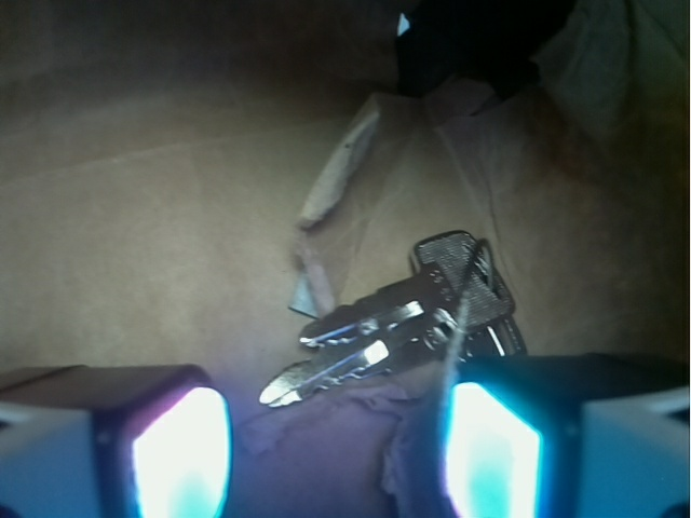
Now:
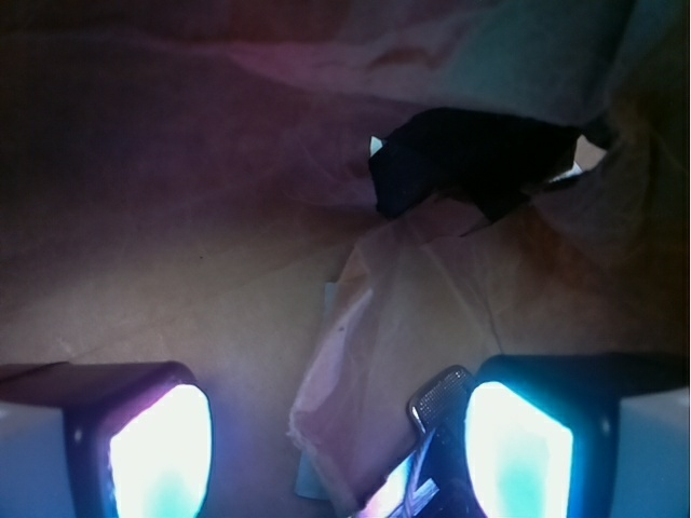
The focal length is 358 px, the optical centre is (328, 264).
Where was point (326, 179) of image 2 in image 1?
[353, 53]
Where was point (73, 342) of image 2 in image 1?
[116, 148]
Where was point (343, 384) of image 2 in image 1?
[345, 224]
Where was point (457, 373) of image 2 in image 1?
[451, 243]
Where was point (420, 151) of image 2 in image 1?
[442, 31]
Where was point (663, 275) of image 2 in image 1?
[654, 149]
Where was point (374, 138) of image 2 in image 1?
[402, 16]
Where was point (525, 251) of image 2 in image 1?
[530, 135]
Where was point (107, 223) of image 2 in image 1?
[157, 53]
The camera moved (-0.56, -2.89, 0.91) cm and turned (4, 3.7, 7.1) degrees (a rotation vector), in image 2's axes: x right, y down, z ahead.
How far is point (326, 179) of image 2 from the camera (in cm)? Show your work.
In image 1: (353, 53)
Lens distortion: small
Without the rotation = (353, 53) rotated by (-4, -3.7, -7.1) degrees = (306, 85)
Parallax in y = 85 - 179 = -94 px
Pixels from centre = 85 - 264 = -179 px
Depth = (focal length * move down - pixels from centre * move ahead) / parallax = (358 * (-2.89) - (-179) * 0.91) / (-94) = (-1034.62 - (-162.89)) / (-94) = -871.73 / (-94) = 9.3 cm
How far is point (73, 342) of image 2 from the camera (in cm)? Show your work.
In image 1: (116, 148)
Lens distortion: too large to triangulate
Depth: about 6.5 cm
